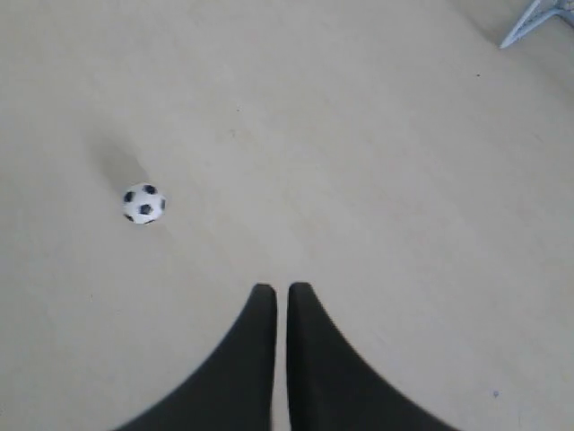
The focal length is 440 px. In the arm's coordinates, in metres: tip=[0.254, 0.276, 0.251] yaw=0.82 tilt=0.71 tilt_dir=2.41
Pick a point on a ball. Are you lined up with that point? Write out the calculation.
Ball: at (144, 202)
Spot straight below the gripper: (281, 344)
Error right in the image ≈ -0.125 m
Error up in the image ≈ 0.120 m
Image right, in the arm's axes = (cos(yaw), sin(yaw)) = (cos(0.82), sin(0.82)) = (0.682, 0.731)
Image up, in the arm's axes = (-sin(yaw), cos(yaw)) = (-0.731, 0.682)
Move = error right × image right + error up × image up = -0.125 × (0.682, 0.731) + 0.120 × (-0.731, 0.682) = (-0.173, -0.010) m
New position = tip + move = (0.254, 0.276) + (-0.173, -0.010) = (0.081, 0.266) m
Length of the move = √((-0.173)² + (-0.010)²) = 0.173 m
Lined up (within 0.02 m)? 0.173 ≥ 0.02, so no
